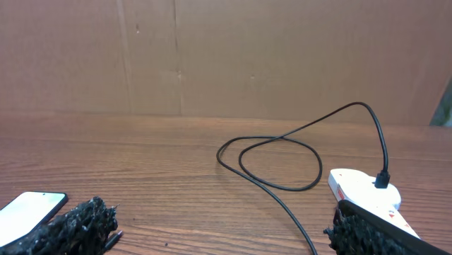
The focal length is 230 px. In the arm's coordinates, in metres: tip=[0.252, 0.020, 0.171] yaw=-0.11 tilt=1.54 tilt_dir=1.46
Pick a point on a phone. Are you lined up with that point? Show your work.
Phone: at (33, 207)
Going straight down, the gripper lands: below the image
Error right in the image: about -0.275 m
Error up in the image: about 0.168 m
Image right, in the arm's axes = (cos(yaw), sin(yaw)) = (cos(-0.11), sin(-0.11)) = (0.994, -0.110)
Image up, in the arm's axes = (-sin(yaw), cos(yaw)) = (0.110, 0.994)
Move = error right * image right + error up * image up = -0.275 * (0.994, -0.110) + 0.168 * (0.110, 0.994) = (-0.255, 0.197) m
Goal = tip + move = (0.252, 0.020) + (-0.255, 0.197) = (-0.003, 0.217) m
Distance to move = sqrt((-0.255)^2 + 0.197^2) = 0.322 m
Lined up (within 0.02 m)? 0.322 >= 0.02, so no
